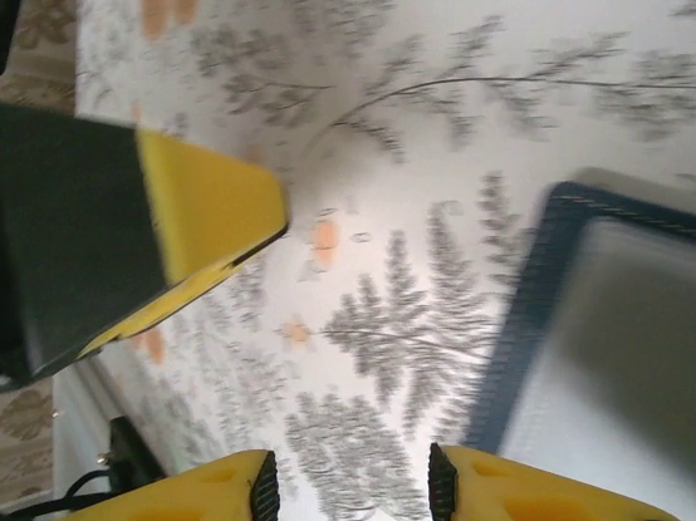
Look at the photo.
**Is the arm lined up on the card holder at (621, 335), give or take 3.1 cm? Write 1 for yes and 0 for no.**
0

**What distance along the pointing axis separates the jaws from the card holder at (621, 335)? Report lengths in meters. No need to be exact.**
0.03

